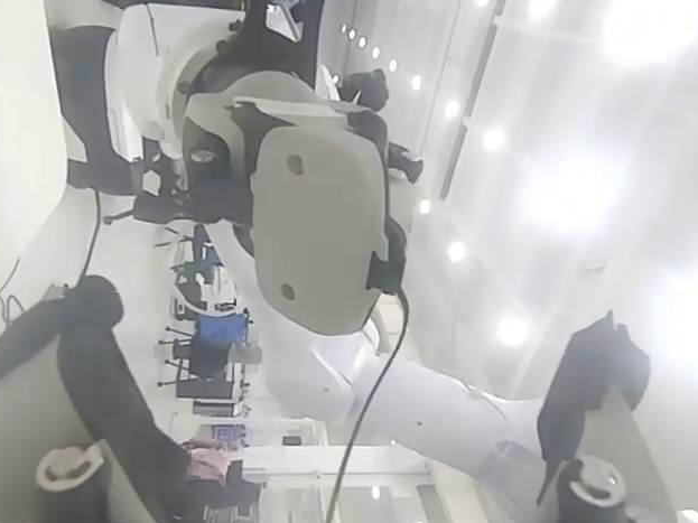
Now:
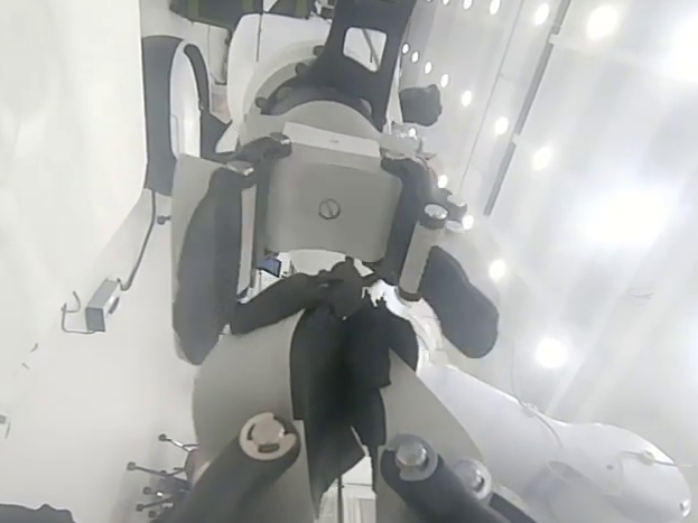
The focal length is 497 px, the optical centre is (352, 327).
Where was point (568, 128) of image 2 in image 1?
[516, 109]
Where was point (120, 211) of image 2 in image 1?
[36, 214]
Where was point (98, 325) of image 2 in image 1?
hidden
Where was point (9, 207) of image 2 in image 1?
out of view
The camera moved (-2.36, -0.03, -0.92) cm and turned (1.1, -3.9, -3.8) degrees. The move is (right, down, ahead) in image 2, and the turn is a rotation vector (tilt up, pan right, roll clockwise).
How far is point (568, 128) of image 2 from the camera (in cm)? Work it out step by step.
Same point in image 1: (516, 109)
Lens distortion: small
With the camera's turn undone = (516, 109) rotated by (-1.1, 3.9, 3.8) degrees = (567, 127)
Disparity in x = 567 - 568 = -1 px, too small to triangulate
Depth ≈ 544.0 cm
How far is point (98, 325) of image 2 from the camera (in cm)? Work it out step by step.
Same point in image 1: hidden, so can't triangulate
Depth ≈ 226.6 cm
